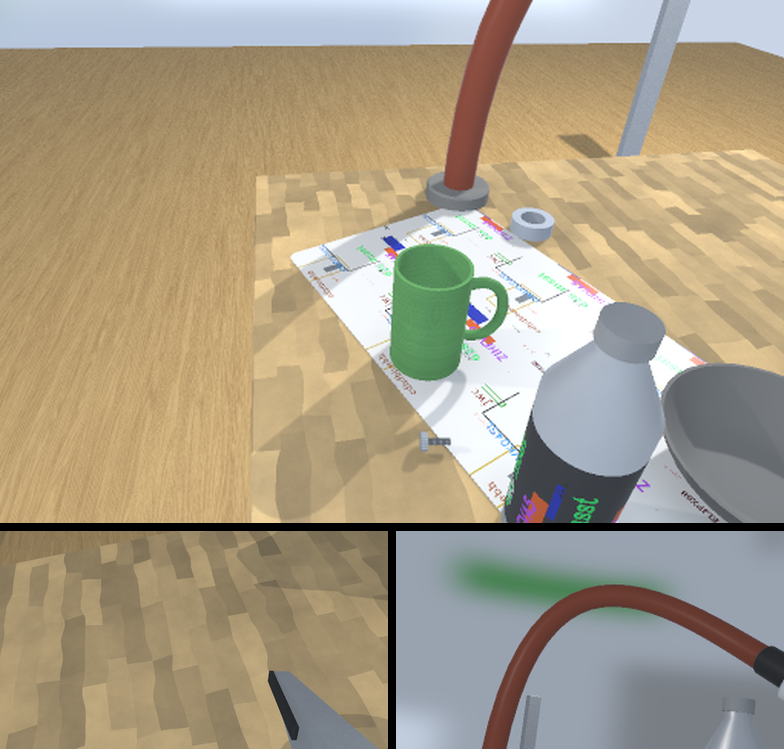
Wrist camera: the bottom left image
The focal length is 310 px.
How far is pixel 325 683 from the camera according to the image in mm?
277

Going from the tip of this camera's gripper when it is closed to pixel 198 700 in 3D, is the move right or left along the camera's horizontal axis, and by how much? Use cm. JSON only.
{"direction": "right", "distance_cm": 2.7}

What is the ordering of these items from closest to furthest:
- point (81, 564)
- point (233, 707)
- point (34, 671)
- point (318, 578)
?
1. point (233, 707)
2. point (34, 671)
3. point (318, 578)
4. point (81, 564)

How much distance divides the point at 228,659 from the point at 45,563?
275 millimetres

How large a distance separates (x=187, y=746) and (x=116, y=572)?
230 millimetres

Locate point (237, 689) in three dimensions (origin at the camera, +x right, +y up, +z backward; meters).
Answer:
(0.040, -0.045, -0.280)

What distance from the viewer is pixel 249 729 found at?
0.259m

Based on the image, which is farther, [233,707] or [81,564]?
[81,564]

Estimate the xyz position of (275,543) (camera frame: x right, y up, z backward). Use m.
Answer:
(0.104, 0.122, -0.387)

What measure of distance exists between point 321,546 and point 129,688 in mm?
285

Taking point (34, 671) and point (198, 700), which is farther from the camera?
point (34, 671)

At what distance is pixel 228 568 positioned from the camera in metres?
0.368

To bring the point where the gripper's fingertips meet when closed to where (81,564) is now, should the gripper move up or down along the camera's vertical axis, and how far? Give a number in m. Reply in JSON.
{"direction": "up", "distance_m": 0.108}

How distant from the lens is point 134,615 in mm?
338

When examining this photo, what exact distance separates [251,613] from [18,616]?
0.864 ft

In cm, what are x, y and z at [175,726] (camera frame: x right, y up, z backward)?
(-1.6, -7.5, -26.6)

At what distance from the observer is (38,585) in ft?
1.238

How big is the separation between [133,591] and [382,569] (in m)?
0.287

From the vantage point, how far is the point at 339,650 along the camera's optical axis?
0.966 feet

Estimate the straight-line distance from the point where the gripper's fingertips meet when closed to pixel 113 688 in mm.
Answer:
191

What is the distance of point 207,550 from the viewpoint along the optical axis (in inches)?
15.33

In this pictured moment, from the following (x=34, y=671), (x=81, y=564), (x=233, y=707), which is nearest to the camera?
(x=233, y=707)

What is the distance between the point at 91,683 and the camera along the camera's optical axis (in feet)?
0.968

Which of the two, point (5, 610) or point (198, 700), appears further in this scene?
point (5, 610)

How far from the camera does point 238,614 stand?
12.94 inches

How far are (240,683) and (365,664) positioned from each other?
11.9 cm

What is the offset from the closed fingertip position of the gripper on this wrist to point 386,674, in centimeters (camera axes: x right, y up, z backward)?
(19.7, -1.9, -16.8)
